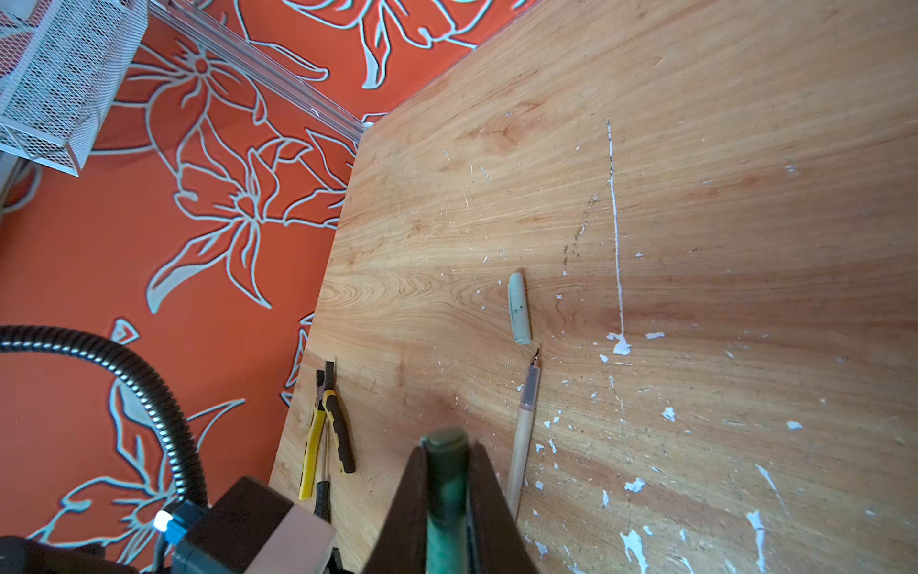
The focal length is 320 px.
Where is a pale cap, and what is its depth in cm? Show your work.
Pixel: (519, 307)
Endpoints: (514, 272), (523, 345)
Size in pixels = √((523 - 514)² + (345 - 272)²) = 74 px
True size ≈ 6.0 cm
Distance from the camera = focal length × true size / size in pixels = 320 × 6.0 / 74 = 25.9 cm
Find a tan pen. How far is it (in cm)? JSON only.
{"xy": [524, 427], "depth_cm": 24.2}
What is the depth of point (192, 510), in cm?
12.7
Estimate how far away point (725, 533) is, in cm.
15.9
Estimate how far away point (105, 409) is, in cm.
47.4
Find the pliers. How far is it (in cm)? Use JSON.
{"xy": [340, 429], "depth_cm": 42.3}
